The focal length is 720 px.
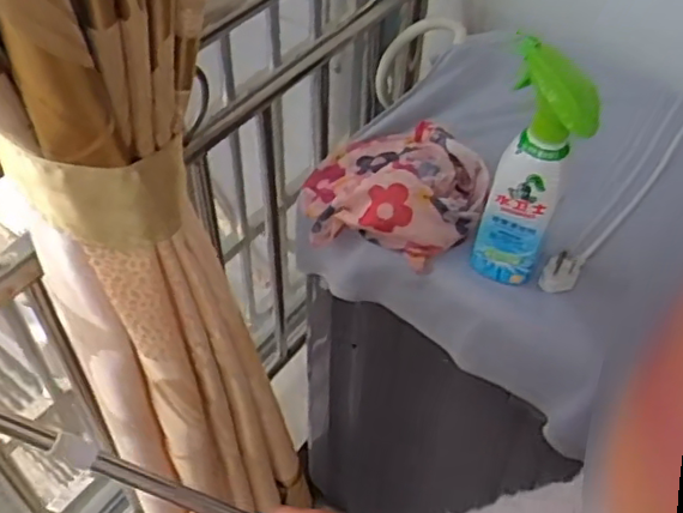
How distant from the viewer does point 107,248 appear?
1.477 feet

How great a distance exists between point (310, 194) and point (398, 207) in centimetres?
13.0

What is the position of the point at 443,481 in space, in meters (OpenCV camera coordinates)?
(0.223, 0.489, 1.563)

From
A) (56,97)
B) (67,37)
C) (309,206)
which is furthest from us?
(309,206)

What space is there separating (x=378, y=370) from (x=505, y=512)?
1.00 m

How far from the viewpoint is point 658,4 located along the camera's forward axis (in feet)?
3.74

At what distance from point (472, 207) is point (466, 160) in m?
0.05

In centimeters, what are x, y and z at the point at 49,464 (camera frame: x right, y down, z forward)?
(-45.1, 32.1, 110.9)

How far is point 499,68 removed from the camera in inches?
36.65

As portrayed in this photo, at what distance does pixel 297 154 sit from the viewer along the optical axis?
159.6 cm

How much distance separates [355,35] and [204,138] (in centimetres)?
33.0

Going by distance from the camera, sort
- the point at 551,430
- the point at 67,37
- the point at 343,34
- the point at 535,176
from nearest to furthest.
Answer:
the point at 67,37 < the point at 535,176 < the point at 551,430 < the point at 343,34

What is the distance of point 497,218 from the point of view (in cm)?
67.0

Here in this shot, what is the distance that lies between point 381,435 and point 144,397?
1029 millimetres

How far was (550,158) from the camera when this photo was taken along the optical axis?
2.005ft

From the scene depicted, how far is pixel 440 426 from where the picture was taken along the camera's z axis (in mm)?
1547

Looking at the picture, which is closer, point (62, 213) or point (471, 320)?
point (62, 213)

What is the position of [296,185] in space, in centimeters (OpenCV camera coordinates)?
(-9.7, -15.4, 155.0)

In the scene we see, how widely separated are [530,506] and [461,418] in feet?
3.43

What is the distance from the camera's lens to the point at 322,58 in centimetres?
101.7

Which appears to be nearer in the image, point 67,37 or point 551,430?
point 67,37

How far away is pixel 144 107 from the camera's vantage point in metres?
0.39
